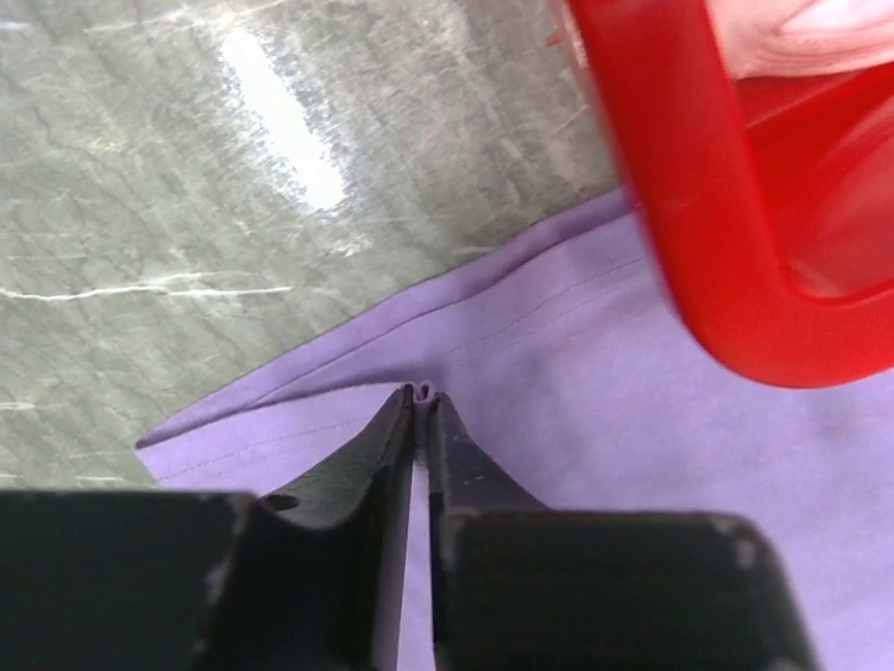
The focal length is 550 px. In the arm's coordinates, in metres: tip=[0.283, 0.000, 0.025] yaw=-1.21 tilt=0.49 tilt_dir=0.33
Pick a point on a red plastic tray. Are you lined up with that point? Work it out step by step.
Red plastic tray: pixel (799, 192)
Where the gripper would land: (425, 375)
Gap right in the picture ~ 0.085 m
Gap up in the picture ~ 0.059 m
Picture right, in the arm's axes = (cos(yaw), sin(yaw)) = (cos(-1.21), sin(-1.21)) = (0.353, -0.936)
Picture up, in the arm's axes = (-sin(yaw), cos(yaw)) = (0.936, 0.353)
Move = gap right * picture right + gap up * picture up = 0.085 * (0.353, -0.936) + 0.059 * (0.936, 0.353) = (0.085, -0.059) m
New position = tip + move = (0.283, 0.000) + (0.085, -0.059) = (0.368, -0.059) m
Distance to move = sqrt(0.085**2 + (-0.059)**2) = 0.103 m
Lined up (within 0.02 m)? 0.103 >= 0.02, so no
